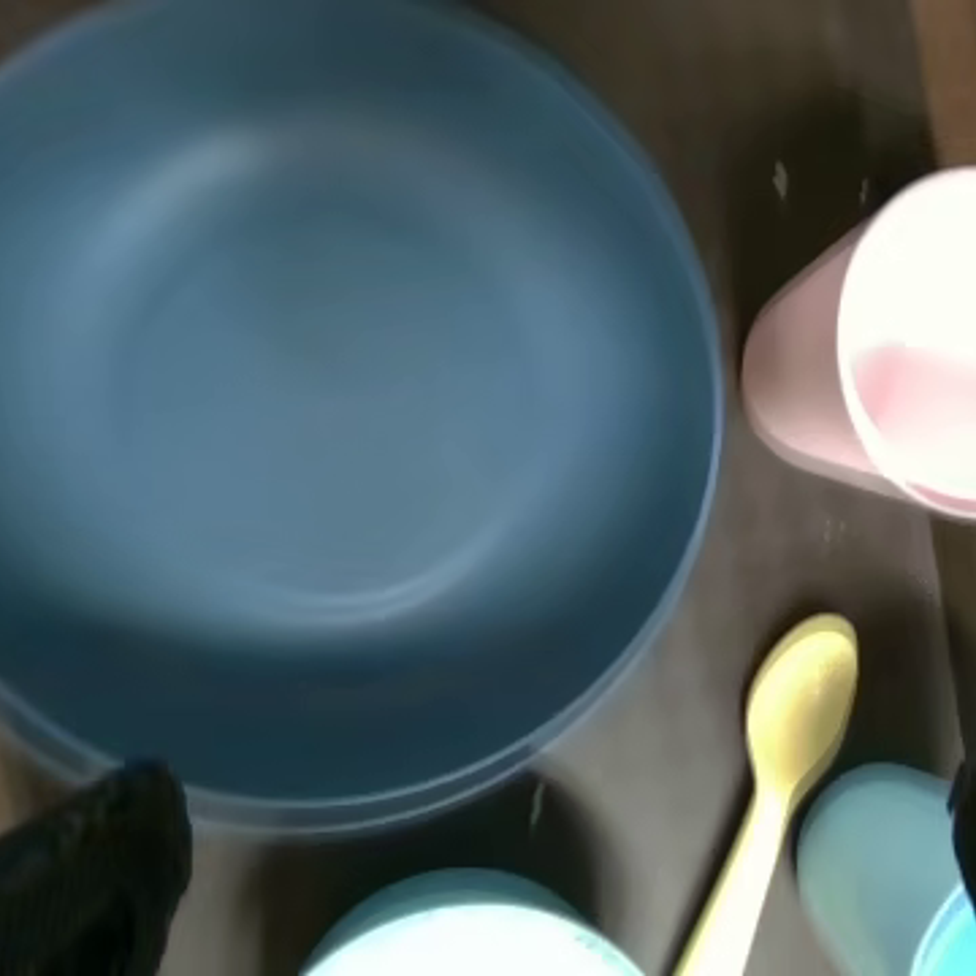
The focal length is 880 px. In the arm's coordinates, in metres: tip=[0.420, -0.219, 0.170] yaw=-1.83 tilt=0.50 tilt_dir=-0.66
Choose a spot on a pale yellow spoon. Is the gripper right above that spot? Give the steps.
Pale yellow spoon: at (809, 676)
Spot straight below the gripper: (440, 602)
Offset right in the image ≈ 0.113 m
Offset up in the image ≈ -0.024 m
Image right, in the arm's axes = (cos(yaw), sin(yaw)) = (cos(-1.83), sin(-1.83)) = (-0.256, -0.967)
Image up, in the arm's axes = (-sin(yaw), cos(yaw)) = (0.967, -0.256)
Move = offset right * image right + offset up * image up = 0.113 * (-0.256, -0.967) + (-0.024) * (0.967, -0.256) = (-0.052, -0.103) m
Target = tip + move = (0.420, -0.219) + (-0.052, -0.103) = (0.368, -0.322) m
Length of the move = sqrt((-0.052)^2 + (-0.103)^2) = 0.115 m
Lined up (within 0.02 m)? 0.115 >= 0.02, so no
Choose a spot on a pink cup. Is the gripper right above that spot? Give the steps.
Pink cup: at (933, 351)
Spot straight below the gripper: (440, 602)
Offset right in the image ≈ 0.134 m
Offset up in the image ≈ 0.074 m
Image right, in the arm's axes = (cos(yaw), sin(yaw)) = (cos(-1.83), sin(-1.83)) = (-0.256, -0.967)
Image up, in the arm's axes = (-sin(yaw), cos(yaw)) = (0.967, -0.256)
Move = offset right * image right + offset up * image up = 0.134 * (-0.256, -0.967) + 0.074 * (0.967, -0.256) = (0.037, -0.149) m
Target = tip + move = (0.420, -0.219) + (0.037, -0.149) = (0.457, -0.368) m
Length of the move = sqrt(0.037^2 + (-0.149)^2) = 0.154 m
Lined up (within 0.02 m)? 0.154 >= 0.02, so no
